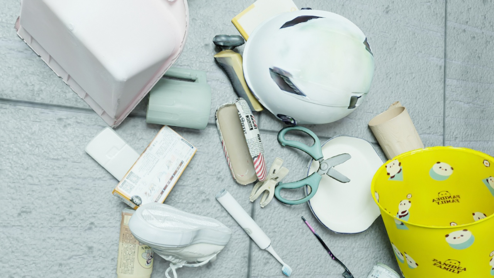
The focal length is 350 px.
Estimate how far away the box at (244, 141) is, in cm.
66.4
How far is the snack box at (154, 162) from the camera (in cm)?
60.6
